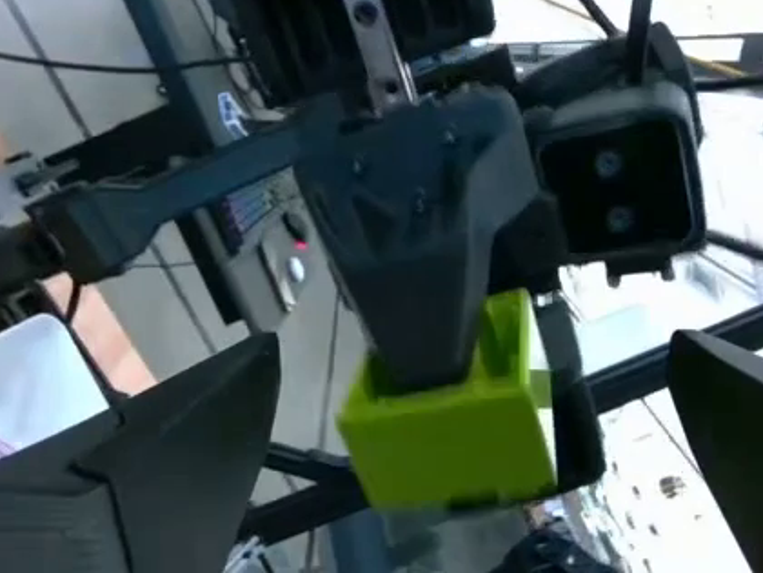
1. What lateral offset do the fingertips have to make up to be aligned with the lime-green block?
0.006 m to the left
